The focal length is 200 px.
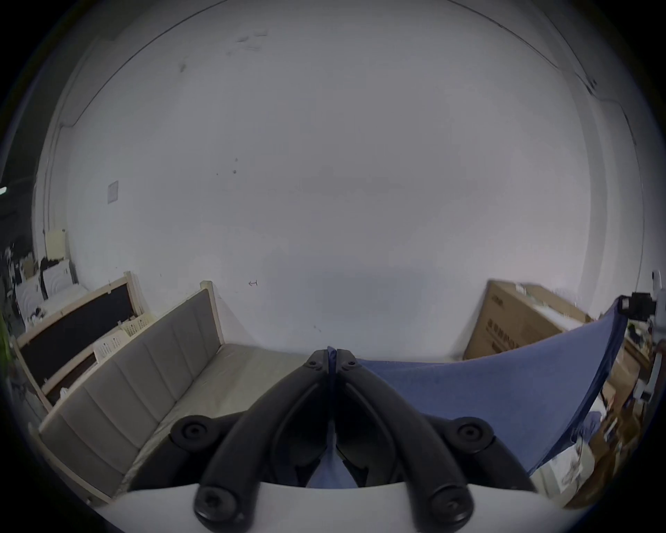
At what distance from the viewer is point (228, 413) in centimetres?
58.1

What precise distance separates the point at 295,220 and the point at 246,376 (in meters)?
0.781

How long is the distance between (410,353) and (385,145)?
1079 millimetres

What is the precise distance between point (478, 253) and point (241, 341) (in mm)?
1412

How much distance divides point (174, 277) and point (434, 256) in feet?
4.829

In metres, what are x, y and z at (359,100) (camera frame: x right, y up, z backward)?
(0.117, 0.747, -0.669)

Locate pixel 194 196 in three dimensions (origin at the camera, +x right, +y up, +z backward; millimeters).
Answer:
(-728, 371, -824)

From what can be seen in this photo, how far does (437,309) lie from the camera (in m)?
0.928

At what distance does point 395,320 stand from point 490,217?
28.99 inches

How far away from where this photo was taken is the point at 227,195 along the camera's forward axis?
2.693 ft

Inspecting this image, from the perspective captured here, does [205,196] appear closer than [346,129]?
No

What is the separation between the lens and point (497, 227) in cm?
78.6

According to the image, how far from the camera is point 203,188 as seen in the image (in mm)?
811

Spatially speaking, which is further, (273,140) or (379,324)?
(379,324)

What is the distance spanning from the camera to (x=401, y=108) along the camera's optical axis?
0.668 m

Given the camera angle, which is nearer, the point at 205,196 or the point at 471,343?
the point at 205,196

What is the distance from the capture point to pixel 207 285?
921 mm

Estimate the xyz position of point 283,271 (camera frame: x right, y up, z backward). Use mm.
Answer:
(-237, -21, -913)

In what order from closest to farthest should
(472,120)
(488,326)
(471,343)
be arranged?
(472,120)
(488,326)
(471,343)

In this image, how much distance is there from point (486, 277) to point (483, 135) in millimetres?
757

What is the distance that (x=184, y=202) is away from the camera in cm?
83.3

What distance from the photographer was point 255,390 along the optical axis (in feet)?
2.399

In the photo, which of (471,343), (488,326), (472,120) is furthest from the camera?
(471,343)
